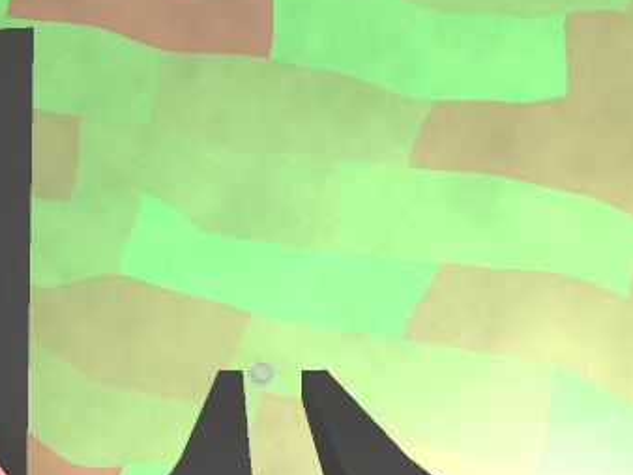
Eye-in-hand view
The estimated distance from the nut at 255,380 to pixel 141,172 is 14.4 centimeters.
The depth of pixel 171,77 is 39.9 centimeters.
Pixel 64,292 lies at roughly 37.7 centimeters from the camera.
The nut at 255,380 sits 37.0 centimeters from the camera.
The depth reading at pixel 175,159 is 39.2 centimeters.
